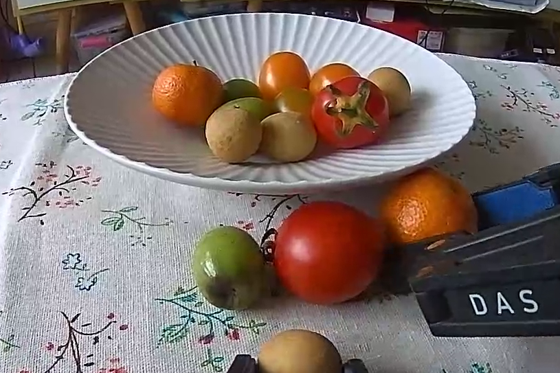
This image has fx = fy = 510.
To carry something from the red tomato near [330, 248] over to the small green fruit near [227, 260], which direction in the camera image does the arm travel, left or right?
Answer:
Left.
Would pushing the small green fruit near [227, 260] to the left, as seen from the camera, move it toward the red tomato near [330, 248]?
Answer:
No.
